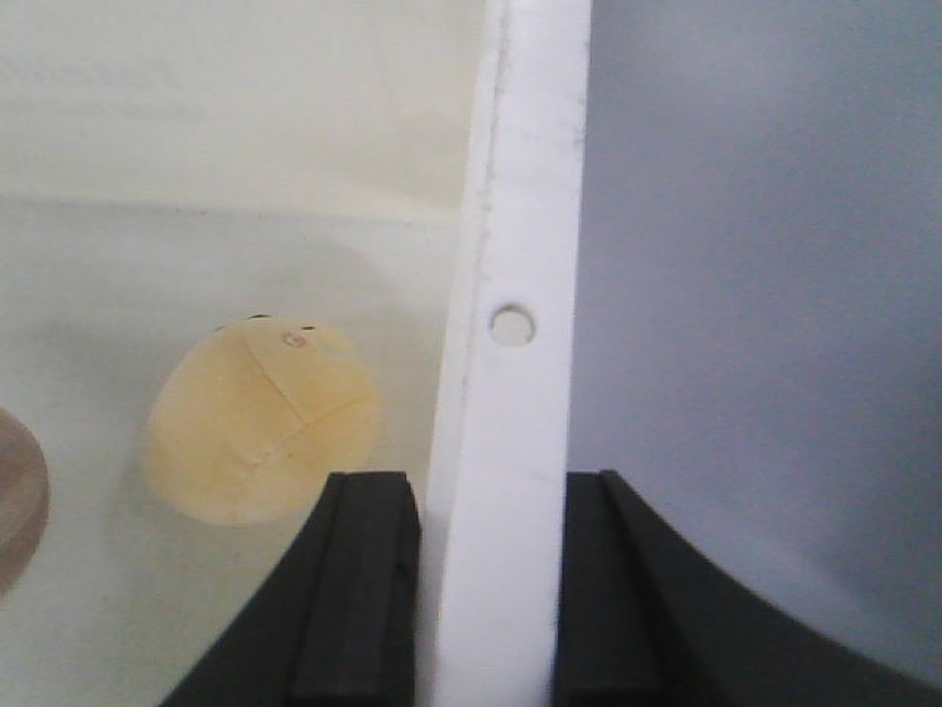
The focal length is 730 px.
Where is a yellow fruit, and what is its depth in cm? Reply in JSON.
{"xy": [267, 429], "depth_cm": 25.3}
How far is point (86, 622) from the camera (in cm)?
28.6
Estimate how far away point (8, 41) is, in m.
0.225
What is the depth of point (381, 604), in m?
0.082
